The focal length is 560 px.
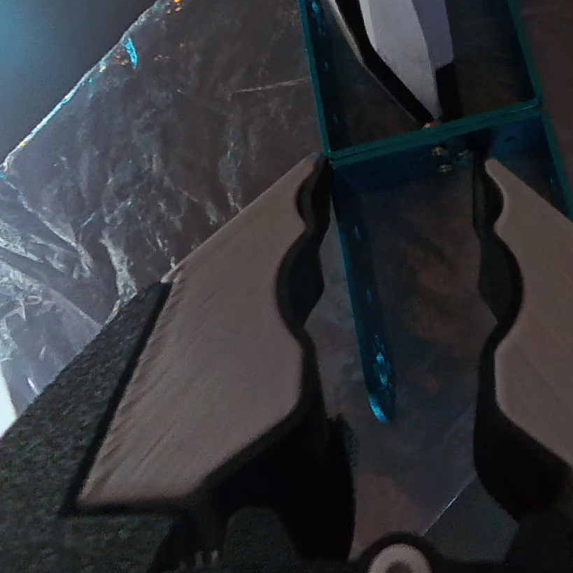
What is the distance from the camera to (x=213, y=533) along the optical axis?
73mm

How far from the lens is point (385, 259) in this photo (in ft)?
0.515

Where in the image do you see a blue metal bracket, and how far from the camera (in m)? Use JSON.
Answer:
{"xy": [368, 306], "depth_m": 0.153}

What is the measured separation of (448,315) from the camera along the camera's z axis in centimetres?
14.9

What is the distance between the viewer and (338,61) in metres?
0.166

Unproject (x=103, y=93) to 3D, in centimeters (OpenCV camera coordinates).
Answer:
(-5.8, -6.7, 20.0)

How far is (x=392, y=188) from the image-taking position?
0.157 metres

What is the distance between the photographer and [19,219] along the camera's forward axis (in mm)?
206

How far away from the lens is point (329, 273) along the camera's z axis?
16.3cm

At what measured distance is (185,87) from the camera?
188mm

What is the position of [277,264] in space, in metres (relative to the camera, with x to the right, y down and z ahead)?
(0.000, -0.005, 0.098)
